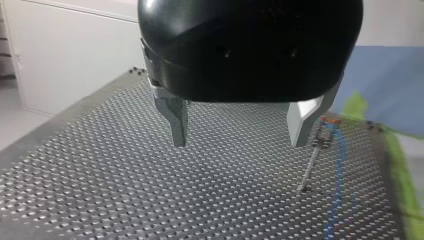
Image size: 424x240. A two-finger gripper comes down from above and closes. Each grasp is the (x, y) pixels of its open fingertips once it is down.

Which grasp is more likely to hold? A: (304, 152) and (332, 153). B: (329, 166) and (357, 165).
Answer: A

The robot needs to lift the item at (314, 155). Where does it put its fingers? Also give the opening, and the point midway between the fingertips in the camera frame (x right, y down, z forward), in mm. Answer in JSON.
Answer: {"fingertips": [[307, 149], [324, 149]], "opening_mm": 36, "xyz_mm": [192, 39, 583]}

